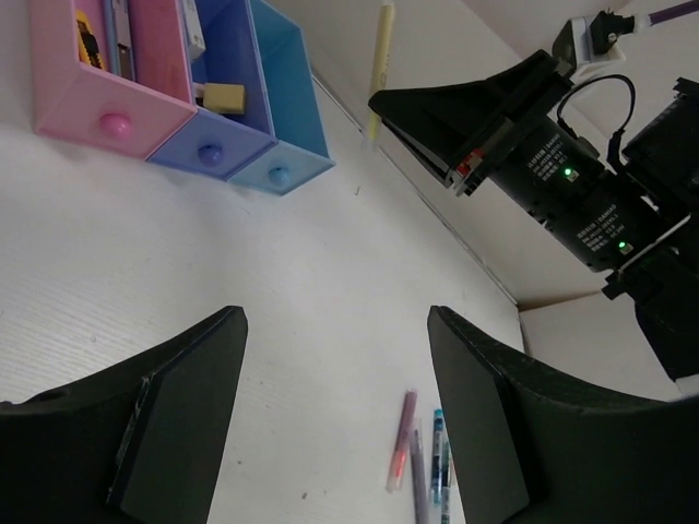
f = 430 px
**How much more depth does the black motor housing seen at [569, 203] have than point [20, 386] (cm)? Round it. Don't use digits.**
Six centimetres.

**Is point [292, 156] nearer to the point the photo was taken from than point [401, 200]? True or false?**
True.

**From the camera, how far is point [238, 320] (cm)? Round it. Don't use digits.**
Fourteen centimetres.

